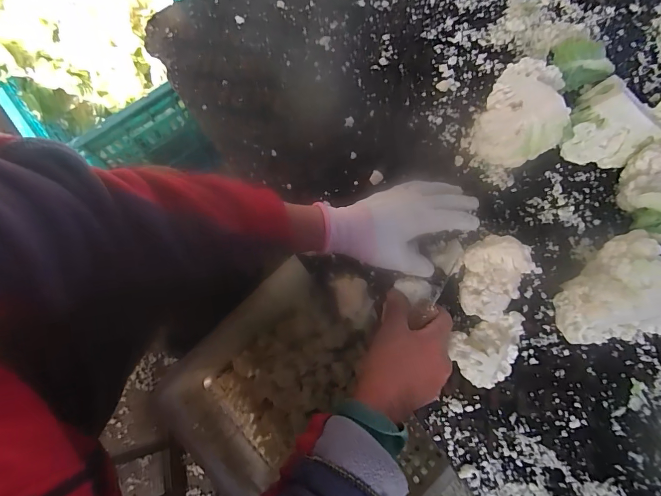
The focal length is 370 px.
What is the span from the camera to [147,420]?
72.9 centimetres

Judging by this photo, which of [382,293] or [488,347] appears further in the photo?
[382,293]

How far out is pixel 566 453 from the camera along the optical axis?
0.41 m

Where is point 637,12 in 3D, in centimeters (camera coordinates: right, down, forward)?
(43.4, -33.3, 54.9)

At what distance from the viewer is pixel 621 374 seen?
0.43 metres

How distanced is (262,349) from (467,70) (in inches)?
22.97

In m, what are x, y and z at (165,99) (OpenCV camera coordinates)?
(-0.281, -0.251, 0.619)

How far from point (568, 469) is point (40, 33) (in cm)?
98.3

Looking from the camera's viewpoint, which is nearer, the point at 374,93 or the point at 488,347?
the point at 488,347

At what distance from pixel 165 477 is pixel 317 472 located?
60.9cm

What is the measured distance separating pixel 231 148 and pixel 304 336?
1.328ft

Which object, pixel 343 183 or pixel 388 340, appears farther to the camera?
pixel 343 183

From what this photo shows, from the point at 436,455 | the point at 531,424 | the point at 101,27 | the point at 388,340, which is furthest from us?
the point at 101,27

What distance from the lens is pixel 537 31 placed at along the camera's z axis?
0.53 meters

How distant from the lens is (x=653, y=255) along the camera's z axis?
35.6 centimetres

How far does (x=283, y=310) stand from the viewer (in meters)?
0.74

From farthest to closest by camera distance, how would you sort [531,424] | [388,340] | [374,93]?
[374,93] → [531,424] → [388,340]

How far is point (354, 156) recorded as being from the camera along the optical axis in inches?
18.78

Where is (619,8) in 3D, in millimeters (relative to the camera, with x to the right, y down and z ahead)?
(409, -340, 550)

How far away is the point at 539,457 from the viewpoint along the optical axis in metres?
0.41

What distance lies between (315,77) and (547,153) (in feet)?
1.03

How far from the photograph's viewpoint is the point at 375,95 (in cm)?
50.2

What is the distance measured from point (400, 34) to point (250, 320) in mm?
556
